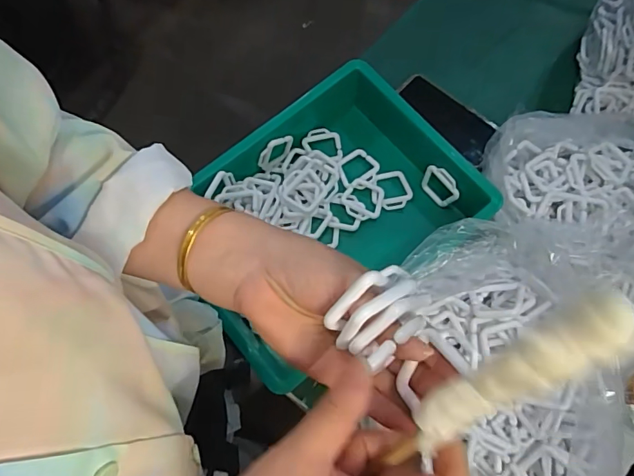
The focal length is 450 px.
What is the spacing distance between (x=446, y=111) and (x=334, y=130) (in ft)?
0.569

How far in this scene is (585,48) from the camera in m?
0.686

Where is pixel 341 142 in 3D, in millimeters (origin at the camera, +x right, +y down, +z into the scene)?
(35, -134, 634)

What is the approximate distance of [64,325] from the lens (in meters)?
0.177

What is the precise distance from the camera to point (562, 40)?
70.2cm

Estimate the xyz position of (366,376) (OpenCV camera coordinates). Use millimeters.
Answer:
(26, 71, 233)

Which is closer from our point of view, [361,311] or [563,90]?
[361,311]

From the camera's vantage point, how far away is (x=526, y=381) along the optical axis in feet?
0.553

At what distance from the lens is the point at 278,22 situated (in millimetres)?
1694

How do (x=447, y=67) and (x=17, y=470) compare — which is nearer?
(x=17, y=470)

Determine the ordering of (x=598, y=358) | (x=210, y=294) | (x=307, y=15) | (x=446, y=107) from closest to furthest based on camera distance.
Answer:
1. (x=598, y=358)
2. (x=210, y=294)
3. (x=446, y=107)
4. (x=307, y=15)

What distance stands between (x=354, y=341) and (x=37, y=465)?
0.491ft

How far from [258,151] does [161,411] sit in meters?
0.393

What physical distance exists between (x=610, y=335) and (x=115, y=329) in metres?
0.194

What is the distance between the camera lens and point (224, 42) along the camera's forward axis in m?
1.694

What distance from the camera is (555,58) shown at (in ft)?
2.304

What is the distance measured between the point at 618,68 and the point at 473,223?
412 mm

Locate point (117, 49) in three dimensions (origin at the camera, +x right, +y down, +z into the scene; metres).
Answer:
(-0.682, -0.642, 1.552)

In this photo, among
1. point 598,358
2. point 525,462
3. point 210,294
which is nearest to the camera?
point 598,358

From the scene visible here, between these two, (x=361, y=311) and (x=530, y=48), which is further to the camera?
(x=530, y=48)

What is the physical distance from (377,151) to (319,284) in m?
0.401

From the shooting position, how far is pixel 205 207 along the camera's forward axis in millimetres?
301

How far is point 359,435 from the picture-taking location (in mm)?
236
